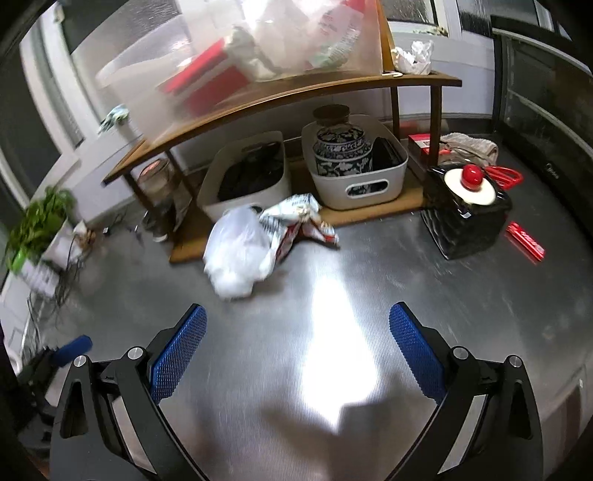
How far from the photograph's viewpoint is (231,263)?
0.25 m

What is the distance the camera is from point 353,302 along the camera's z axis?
24.1 cm

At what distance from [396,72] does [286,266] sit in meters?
0.28

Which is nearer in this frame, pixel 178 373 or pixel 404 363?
pixel 178 373

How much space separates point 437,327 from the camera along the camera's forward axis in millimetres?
193

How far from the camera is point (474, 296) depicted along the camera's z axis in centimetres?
19.7

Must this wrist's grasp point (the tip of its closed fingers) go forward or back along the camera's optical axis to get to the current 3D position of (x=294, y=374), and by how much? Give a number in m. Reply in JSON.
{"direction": "forward", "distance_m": 0.075}

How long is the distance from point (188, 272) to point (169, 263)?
0.06m

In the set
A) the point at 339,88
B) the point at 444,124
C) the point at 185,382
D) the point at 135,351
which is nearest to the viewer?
the point at 135,351

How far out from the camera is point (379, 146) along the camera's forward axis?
307 millimetres

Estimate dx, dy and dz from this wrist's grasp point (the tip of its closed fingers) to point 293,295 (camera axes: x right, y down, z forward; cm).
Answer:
(-0.4, 2.5, 13.6)

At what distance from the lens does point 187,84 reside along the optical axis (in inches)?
7.15

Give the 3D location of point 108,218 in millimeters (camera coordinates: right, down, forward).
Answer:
(-583, -79, 531)

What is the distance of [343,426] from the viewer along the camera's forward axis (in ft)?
0.52

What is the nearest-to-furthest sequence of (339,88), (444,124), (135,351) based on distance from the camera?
(135,351), (339,88), (444,124)

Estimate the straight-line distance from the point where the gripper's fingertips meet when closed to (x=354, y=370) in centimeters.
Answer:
12.2

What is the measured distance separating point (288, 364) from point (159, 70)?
0.35 metres

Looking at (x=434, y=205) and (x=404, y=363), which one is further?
(x=434, y=205)

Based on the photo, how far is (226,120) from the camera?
0.636 feet

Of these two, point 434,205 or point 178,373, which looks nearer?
point 178,373

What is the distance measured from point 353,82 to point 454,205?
0.532 ft

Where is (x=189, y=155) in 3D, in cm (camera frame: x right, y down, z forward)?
(-24.0, -20.0, 45.1)

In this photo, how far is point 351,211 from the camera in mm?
318

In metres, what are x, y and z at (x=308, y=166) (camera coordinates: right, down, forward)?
(0.018, -0.106, 0.300)

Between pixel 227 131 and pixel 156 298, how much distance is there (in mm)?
349

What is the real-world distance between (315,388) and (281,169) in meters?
0.34

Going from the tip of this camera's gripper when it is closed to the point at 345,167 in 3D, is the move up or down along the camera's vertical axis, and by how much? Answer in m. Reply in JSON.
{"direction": "up", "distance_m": 0.132}
